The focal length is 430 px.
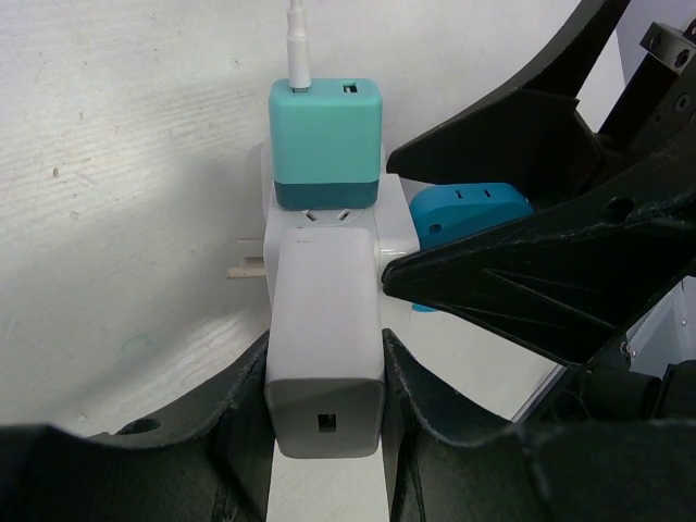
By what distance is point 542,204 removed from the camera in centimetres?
21.2

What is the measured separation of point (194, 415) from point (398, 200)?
0.398 ft

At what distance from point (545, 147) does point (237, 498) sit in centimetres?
20.0

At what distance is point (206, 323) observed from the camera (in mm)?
215

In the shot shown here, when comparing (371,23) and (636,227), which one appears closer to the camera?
(636,227)

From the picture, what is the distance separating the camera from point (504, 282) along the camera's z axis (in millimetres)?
147

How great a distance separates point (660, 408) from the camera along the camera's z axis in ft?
1.192

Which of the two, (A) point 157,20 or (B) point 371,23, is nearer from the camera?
(A) point 157,20

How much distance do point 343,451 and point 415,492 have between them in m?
0.065

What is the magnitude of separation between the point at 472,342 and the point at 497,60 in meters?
0.230

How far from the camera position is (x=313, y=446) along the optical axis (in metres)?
0.125

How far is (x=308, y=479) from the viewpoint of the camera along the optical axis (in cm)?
25.4

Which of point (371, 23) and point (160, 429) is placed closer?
point (160, 429)

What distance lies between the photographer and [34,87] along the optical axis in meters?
0.170

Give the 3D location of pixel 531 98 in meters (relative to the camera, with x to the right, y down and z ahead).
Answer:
(0.081, -0.076, 0.193)

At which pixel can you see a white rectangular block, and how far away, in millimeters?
(323, 348), 107 millimeters

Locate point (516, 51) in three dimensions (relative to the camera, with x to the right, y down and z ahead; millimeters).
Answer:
(137, -181, 358)

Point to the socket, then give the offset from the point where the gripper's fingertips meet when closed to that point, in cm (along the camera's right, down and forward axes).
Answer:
[339, 231], offset (0.3, -3.5, -1.0)

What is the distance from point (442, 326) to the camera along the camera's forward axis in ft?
1.040
